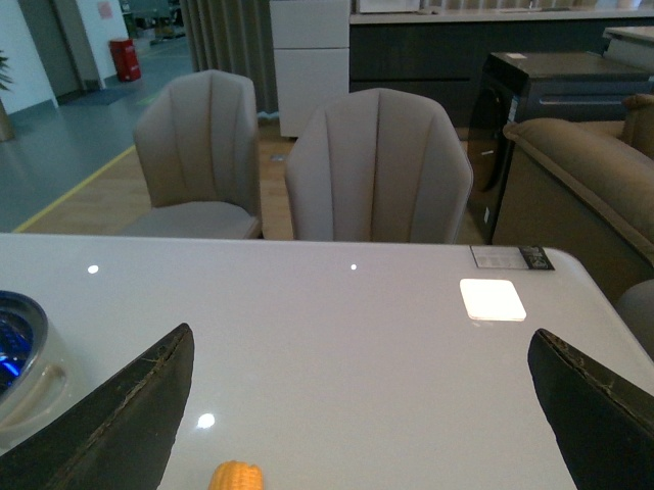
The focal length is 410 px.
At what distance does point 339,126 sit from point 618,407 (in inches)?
39.45

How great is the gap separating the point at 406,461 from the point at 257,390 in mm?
200

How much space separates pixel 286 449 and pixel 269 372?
12.0 centimetres

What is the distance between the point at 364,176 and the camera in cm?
105.0

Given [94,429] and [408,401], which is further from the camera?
[408,401]

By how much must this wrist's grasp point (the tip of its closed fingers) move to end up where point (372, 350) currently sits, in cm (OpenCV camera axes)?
(5.7, 12.1, 48.1)

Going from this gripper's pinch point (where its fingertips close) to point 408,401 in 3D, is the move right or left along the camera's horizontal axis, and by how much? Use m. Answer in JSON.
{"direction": "right", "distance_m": 0.093}

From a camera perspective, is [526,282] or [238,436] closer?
[238,436]

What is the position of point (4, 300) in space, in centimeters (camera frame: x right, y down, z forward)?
(-36.3, 5.7, 45.4)

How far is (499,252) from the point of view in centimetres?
78.9

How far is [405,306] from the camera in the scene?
66.1 centimetres

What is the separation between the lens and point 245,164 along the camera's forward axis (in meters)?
1.362

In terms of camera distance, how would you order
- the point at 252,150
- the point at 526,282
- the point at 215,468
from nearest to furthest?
the point at 215,468 → the point at 526,282 → the point at 252,150

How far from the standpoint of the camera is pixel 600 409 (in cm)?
7.7

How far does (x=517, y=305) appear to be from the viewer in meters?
0.660

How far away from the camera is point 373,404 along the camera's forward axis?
503mm

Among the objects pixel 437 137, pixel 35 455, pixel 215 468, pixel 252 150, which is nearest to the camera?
pixel 35 455

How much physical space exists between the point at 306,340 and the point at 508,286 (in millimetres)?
366

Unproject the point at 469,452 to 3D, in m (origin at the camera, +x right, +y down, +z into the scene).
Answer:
(0.157, 0.225, 0.447)

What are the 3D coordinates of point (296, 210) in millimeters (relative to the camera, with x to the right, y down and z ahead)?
(-77, -99, 1029)

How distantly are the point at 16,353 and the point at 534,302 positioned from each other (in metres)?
0.728

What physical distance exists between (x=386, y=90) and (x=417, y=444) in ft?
2.729

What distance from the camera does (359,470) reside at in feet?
1.411

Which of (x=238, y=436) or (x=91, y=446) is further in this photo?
(x=238, y=436)

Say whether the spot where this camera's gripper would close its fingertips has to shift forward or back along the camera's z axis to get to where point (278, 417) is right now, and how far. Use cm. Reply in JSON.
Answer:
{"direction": "forward", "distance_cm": 38.6}

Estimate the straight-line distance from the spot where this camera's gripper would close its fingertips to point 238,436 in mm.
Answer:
423

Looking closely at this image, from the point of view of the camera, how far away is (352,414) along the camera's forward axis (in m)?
0.490
